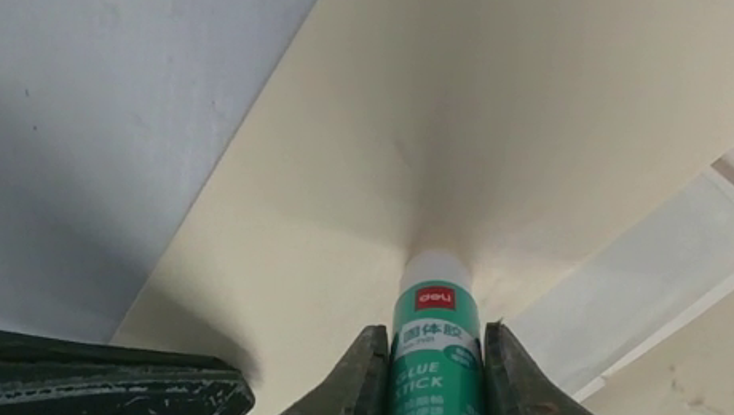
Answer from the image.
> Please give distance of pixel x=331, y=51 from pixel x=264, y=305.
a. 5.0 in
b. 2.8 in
b
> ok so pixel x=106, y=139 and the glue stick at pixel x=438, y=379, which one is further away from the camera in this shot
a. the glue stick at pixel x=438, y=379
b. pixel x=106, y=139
b
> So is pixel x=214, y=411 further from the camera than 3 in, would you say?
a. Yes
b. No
a
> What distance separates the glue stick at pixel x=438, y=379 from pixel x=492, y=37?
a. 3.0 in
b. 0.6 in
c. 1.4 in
a
